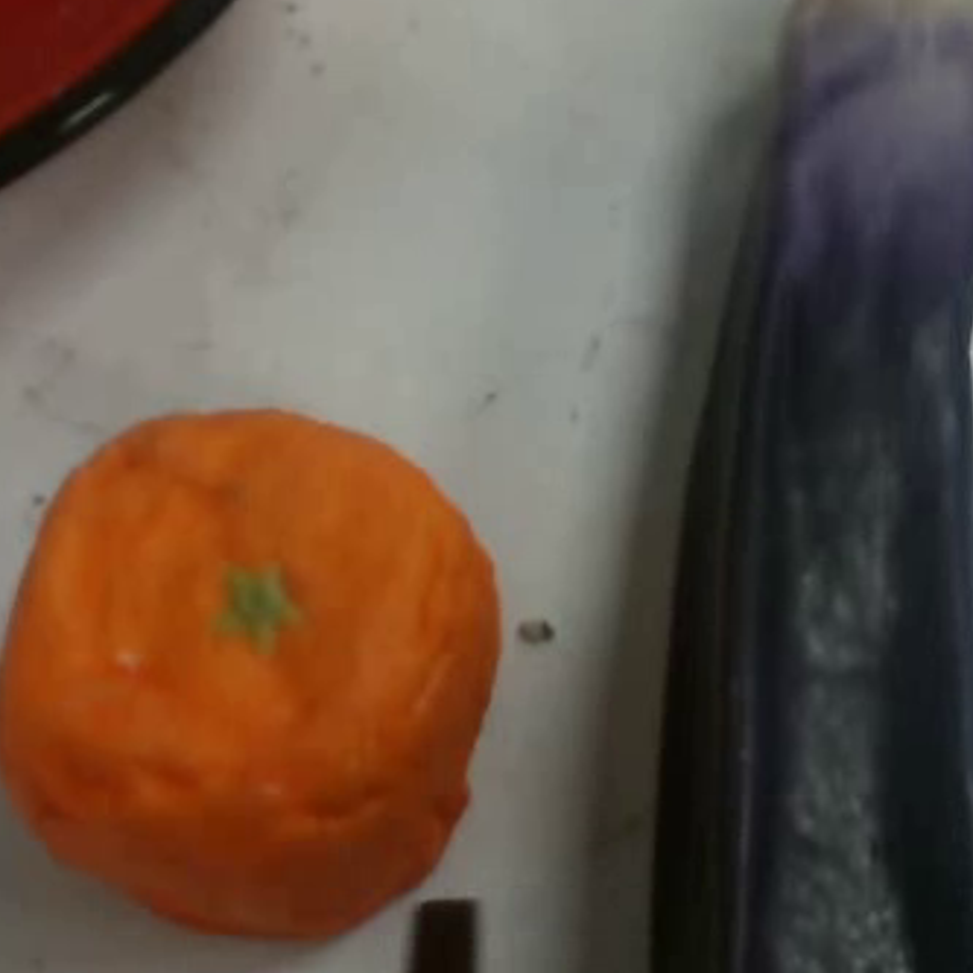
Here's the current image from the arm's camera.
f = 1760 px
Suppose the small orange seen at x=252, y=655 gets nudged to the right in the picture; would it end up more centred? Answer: yes
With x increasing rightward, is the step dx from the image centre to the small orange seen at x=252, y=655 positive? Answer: no
